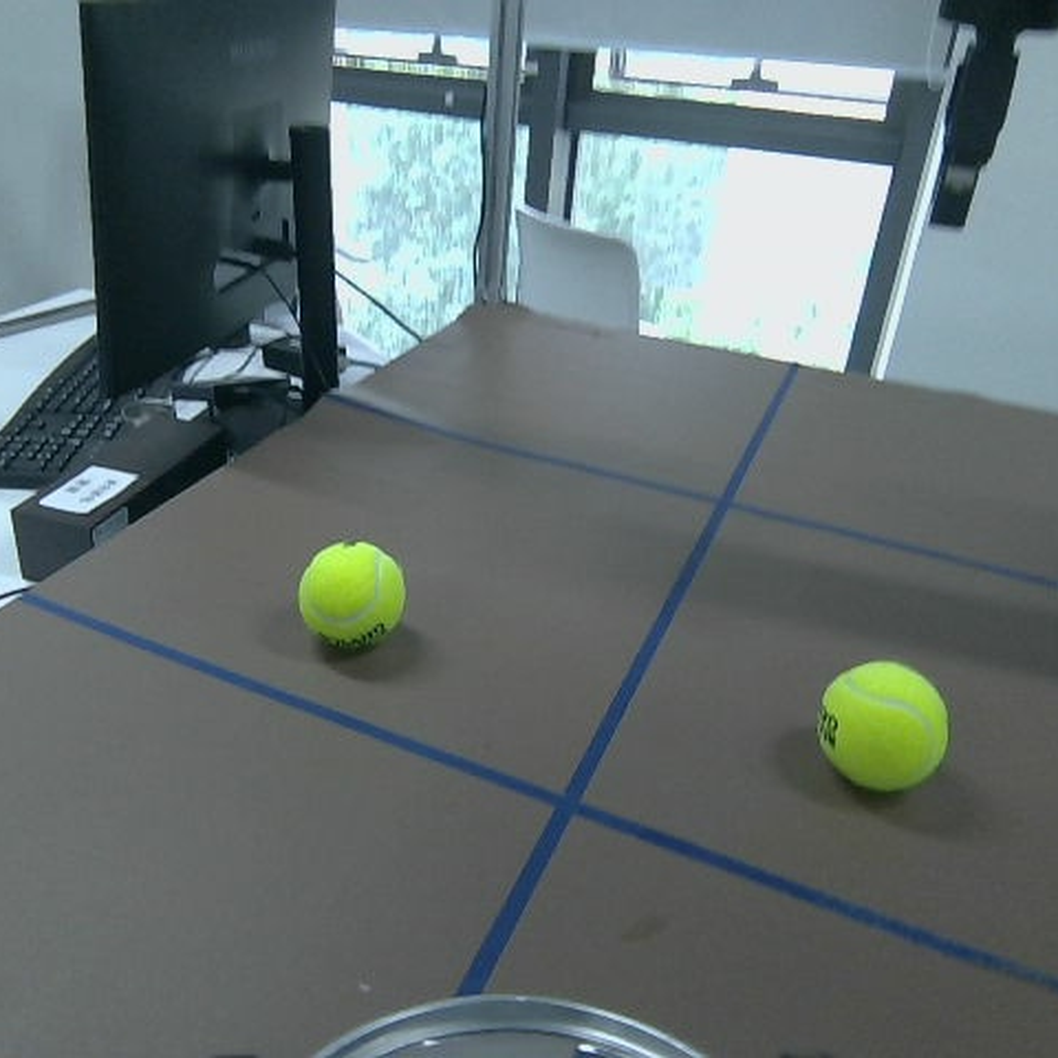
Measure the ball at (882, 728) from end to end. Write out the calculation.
Physical size ≈ 7.6 cm
Endpoints: (882, 662), (882, 790)
Size in pixels = 790 - 662 = 128 px
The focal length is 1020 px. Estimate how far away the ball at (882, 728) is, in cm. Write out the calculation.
Distance from the camera = focal length * physical size / size in pixels = 1020 * 7.6 / 128 = 60.6 cm
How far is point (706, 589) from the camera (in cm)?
84.1
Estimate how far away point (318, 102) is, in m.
1.14
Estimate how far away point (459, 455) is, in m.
1.06
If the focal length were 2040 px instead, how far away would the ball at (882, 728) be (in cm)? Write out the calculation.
Distance from the camera = focal length * physical size / size in pixels = 2040 * 7.6 / 128 = 121.1 cm
